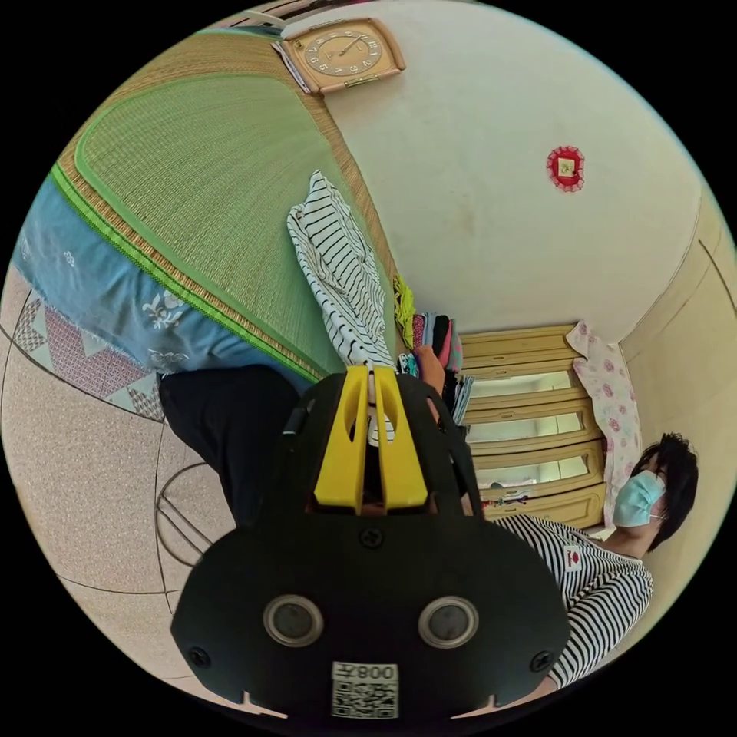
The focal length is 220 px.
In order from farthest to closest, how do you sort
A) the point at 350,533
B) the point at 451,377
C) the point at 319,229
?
the point at 451,377, the point at 319,229, the point at 350,533

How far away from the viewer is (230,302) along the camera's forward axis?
0.248 meters

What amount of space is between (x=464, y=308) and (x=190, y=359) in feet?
6.576

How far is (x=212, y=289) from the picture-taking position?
22.0cm

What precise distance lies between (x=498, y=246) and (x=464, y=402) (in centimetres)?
113.7

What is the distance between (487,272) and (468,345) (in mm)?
851

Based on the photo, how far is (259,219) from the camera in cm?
30.3

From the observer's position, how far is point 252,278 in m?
0.289

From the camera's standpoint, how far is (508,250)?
1.184 metres

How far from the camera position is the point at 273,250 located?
1.117 feet

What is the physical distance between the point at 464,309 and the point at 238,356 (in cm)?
194.2

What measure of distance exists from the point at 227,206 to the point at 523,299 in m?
2.169

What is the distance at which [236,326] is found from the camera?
25.9 cm

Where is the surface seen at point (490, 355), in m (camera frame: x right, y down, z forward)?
(1.207, -0.197, 1.965)

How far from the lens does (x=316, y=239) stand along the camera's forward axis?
1.503 ft

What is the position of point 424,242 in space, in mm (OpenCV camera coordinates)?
(349, -874, 1233)

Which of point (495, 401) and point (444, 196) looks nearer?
point (444, 196)

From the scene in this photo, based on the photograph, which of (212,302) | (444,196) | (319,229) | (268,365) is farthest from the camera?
(444,196)

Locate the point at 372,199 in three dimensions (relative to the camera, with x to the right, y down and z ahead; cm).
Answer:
(1.0, -99.1, 97.3)

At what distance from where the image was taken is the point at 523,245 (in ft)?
3.631

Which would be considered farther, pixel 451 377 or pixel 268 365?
pixel 451 377

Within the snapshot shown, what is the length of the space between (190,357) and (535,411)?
232.8 centimetres

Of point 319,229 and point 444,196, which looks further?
point 444,196
